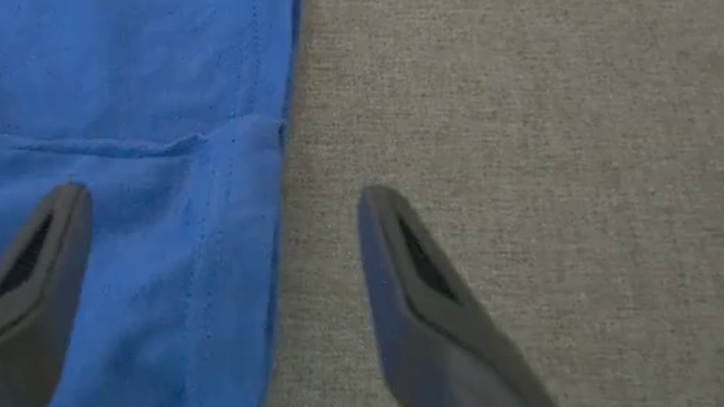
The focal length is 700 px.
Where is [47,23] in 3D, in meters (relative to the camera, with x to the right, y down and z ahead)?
(-0.100, -0.057, 0.205)

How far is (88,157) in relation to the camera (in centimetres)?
18.6

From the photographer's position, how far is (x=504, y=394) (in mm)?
80

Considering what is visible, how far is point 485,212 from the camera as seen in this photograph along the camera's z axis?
0.204 metres

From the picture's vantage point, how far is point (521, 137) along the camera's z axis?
0.215 meters

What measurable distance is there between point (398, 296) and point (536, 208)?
0.404 feet

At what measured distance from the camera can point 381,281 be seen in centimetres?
9.7

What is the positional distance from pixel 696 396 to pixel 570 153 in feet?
0.225

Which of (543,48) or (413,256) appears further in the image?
(543,48)

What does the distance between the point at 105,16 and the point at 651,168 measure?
6.68 inches

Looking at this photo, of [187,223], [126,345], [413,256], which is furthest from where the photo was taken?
[187,223]

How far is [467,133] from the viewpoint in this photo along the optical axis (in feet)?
0.698

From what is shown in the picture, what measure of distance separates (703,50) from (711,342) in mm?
94

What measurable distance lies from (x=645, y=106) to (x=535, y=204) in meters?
0.051

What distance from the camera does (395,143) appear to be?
0.680 ft

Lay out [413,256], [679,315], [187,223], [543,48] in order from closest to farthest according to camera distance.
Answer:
[413,256]
[187,223]
[679,315]
[543,48]

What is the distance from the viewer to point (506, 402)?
79 millimetres

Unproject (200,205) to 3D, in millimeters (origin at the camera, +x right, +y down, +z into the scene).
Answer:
(-42, 1, 178)

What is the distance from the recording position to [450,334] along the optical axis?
0.086 meters

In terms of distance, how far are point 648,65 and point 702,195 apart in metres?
0.044

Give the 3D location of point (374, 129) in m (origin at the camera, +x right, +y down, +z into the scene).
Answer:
(0.003, -0.022, 0.208)

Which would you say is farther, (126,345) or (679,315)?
(679,315)

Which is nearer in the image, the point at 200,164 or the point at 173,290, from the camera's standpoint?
the point at 173,290
